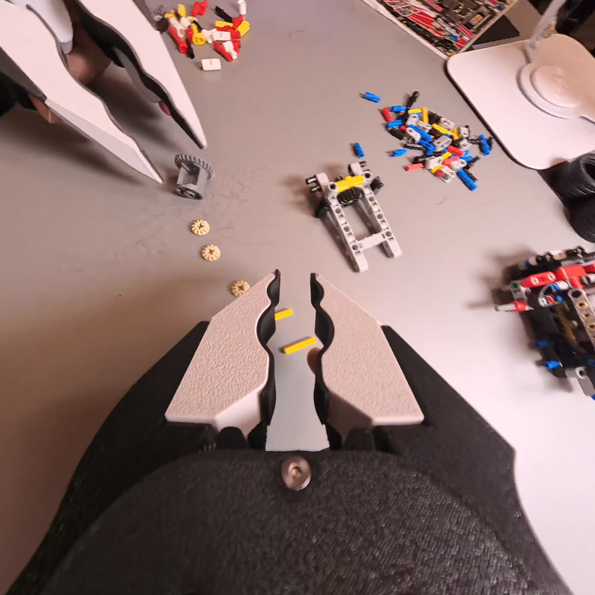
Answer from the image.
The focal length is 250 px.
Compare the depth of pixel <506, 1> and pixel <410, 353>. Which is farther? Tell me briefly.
Comparing pixel <506, 1> with pixel <410, 353>, the object at greater depth is pixel <506, 1>.
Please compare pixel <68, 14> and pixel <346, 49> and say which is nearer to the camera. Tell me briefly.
Of pixel <68, 14> and pixel <346, 49>, the one in front from the camera's view is pixel <68, 14>.
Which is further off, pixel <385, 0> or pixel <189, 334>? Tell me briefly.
Comparing how far pixel <385, 0> and pixel <189, 334> are from the camera, the farther is pixel <385, 0>.
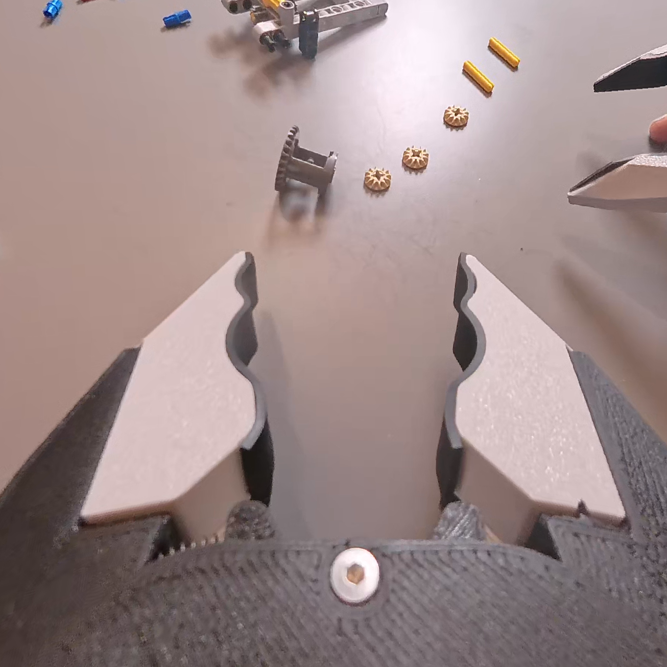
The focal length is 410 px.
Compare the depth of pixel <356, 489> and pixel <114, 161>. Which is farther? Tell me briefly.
Comparing pixel <356, 489> with pixel <114, 161>, the object at greater depth is pixel <114, 161>.
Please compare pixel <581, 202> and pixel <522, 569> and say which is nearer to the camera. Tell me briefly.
Of pixel <581, 202> and pixel <522, 569>, the one in front from the camera's view is pixel <522, 569>.
